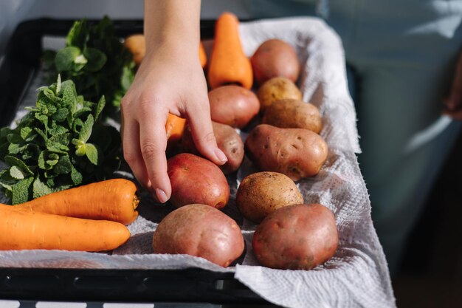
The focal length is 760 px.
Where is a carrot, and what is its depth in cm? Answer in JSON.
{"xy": [91, 201], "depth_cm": 75.6}
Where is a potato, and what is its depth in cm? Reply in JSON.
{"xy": [199, 234], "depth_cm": 68.6}
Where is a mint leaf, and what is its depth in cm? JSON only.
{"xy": [21, 190], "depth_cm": 76.3}
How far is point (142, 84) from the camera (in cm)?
76.2
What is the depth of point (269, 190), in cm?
74.2
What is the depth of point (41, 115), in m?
0.765
